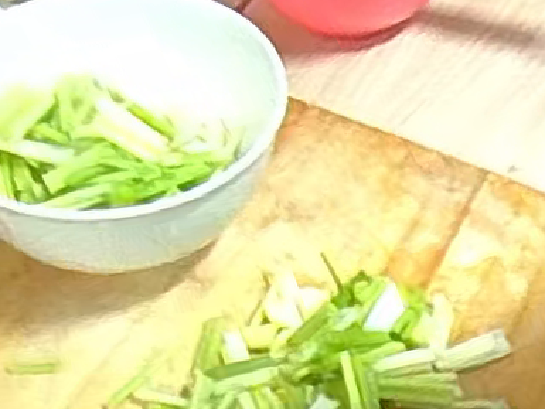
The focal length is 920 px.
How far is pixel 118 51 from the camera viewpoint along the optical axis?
18.18 inches

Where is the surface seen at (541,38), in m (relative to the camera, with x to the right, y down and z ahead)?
(0.176, -0.109, 0.593)

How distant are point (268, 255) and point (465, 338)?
0.101m

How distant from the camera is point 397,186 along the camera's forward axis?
0.478 m

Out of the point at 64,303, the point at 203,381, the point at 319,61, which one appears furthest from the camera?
the point at 319,61

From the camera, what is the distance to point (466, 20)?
0.607 meters

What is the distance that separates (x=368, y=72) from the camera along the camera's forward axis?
0.576 meters

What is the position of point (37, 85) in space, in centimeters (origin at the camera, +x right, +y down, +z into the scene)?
(-12.0, -6.1, 47.2)

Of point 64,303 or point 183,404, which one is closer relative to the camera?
point 183,404

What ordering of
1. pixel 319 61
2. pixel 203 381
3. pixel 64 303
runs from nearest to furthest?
pixel 203 381 → pixel 64 303 → pixel 319 61

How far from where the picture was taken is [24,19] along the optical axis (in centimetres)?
45.3

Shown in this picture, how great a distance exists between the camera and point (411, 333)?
401mm

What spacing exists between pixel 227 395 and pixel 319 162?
155 millimetres

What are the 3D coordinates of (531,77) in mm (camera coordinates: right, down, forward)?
(165, -81, 577)

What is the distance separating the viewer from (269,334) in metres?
0.407

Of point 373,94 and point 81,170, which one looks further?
point 373,94

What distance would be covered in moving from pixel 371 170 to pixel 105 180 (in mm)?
151

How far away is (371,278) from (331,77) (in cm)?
18.2

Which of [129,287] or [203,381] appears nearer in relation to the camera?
[203,381]

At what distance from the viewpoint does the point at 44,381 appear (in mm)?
398

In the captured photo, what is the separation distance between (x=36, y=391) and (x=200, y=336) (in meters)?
0.074

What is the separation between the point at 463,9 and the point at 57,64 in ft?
0.953

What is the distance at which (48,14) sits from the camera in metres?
0.451
